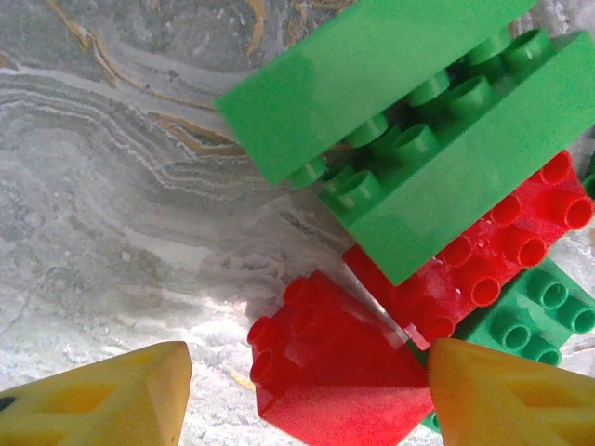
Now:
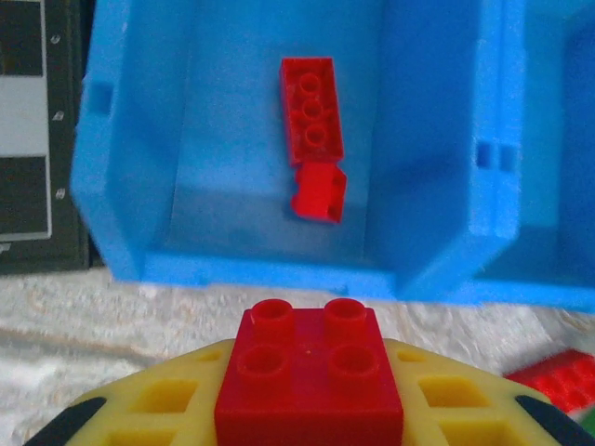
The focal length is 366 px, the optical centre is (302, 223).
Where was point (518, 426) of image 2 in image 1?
on the gripper
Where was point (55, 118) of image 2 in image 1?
out of view
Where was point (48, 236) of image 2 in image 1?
out of view
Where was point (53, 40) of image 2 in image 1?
out of view
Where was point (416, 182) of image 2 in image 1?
out of view
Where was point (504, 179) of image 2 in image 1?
out of view
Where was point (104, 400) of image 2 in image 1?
on the gripper
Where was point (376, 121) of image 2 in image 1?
out of view
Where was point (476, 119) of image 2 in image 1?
out of view
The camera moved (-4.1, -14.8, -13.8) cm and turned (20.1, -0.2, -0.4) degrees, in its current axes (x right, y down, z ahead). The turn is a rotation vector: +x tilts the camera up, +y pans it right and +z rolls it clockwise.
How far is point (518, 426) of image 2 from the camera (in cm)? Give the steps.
Same point in image 1: it moves with the camera, so can't triangulate
Depth by eye ≈ 5.5 cm
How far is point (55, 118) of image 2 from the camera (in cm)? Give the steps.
Same point in image 1: out of view, so can't triangulate
Depth by eye ≈ 18.2 cm
